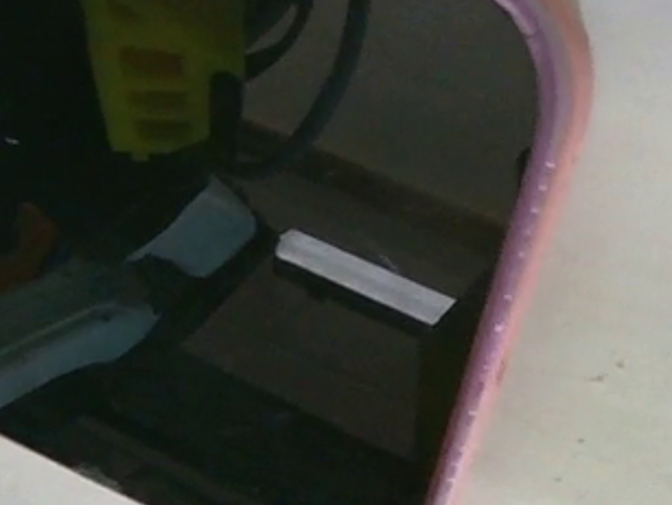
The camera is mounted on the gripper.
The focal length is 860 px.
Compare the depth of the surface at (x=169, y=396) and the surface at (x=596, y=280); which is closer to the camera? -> The surface at (x=596, y=280)
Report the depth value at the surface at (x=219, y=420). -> Approximately 119 mm
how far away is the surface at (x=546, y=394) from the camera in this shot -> Approximately 99 mm
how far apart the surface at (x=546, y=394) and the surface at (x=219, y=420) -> Approximately 46 mm
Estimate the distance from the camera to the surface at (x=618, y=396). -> Approximately 96 mm
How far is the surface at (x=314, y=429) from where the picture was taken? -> Approximately 114 mm
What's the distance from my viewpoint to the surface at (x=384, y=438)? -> Approximately 109 mm
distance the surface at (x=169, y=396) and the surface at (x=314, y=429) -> Approximately 22 mm
